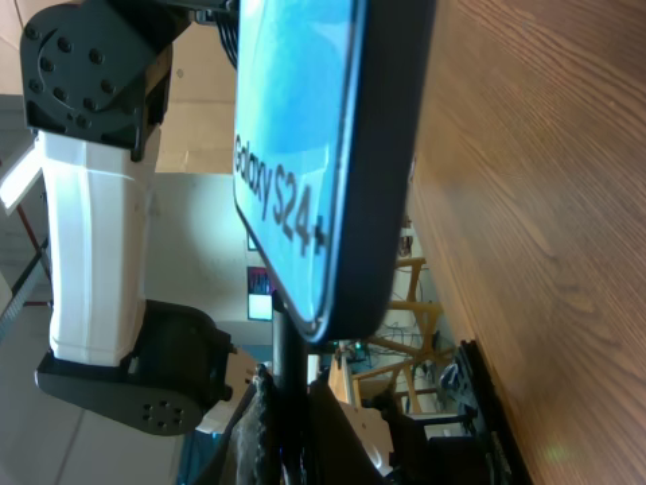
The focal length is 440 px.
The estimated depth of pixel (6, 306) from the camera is 2.347 m.
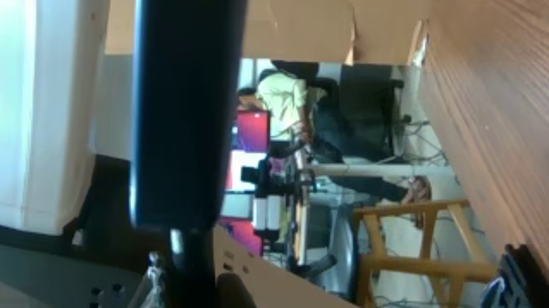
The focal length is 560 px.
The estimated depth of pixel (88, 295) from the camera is 0.315 m.
